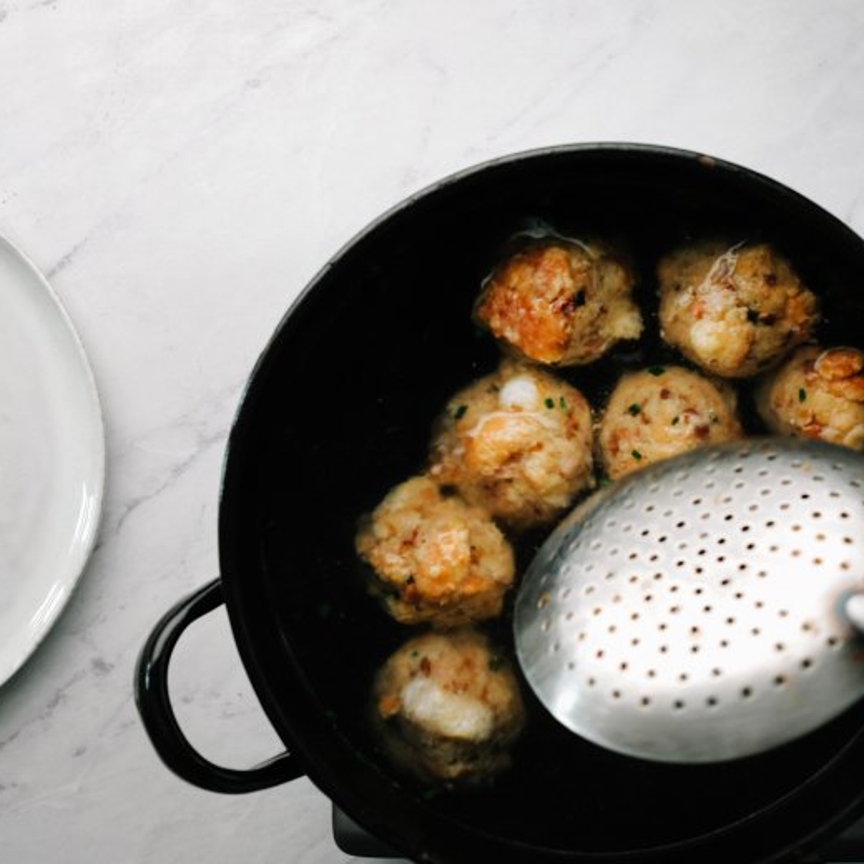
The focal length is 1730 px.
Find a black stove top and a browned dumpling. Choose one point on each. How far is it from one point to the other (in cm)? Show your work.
Black stove top: at (846, 848), depth ≈ 67.7 cm
Browned dumpling: at (515, 446), depth ≈ 63.0 cm
Gap in the image plane ≈ 20.3 cm
Depth gap = 67.7 - 63.0 = 4.7 cm
Total distance = √(gap in the image plane² + depth gap²) = √(20.3² + 4.7²) = 20.8 cm
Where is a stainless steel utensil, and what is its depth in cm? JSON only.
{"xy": [755, 613], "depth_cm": 55.6}
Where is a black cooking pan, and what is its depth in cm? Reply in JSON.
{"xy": [378, 437], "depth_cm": 65.5}
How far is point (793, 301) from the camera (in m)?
0.636
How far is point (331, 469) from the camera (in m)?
0.652
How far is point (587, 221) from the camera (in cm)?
64.9
